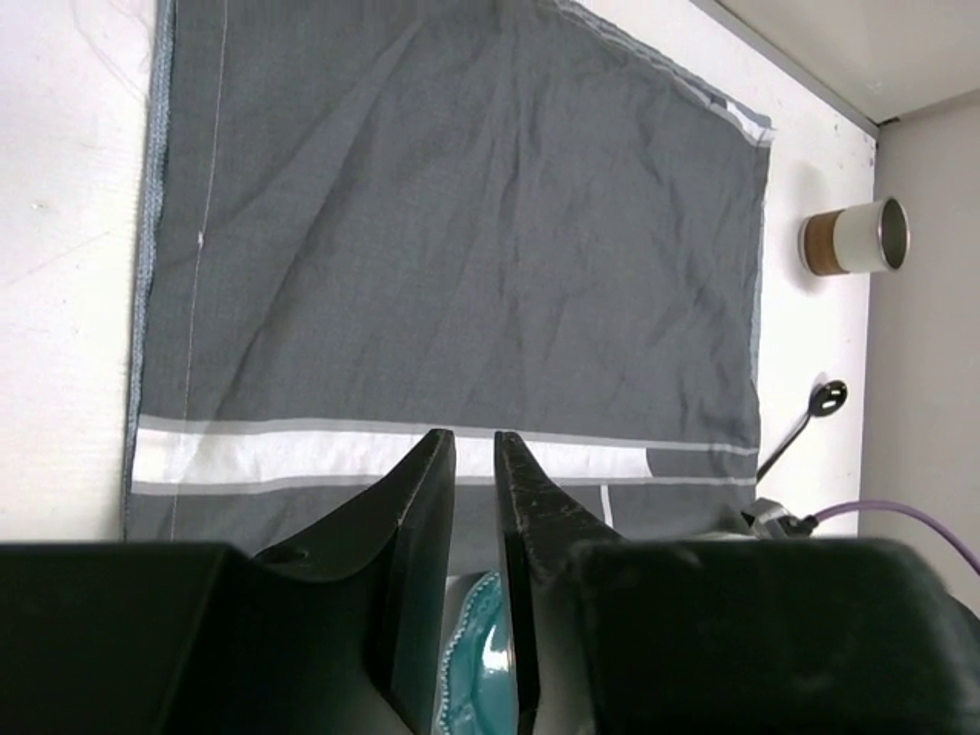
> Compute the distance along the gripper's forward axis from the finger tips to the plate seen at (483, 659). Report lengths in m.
The plate seen at (483, 659) is 0.019 m ahead.
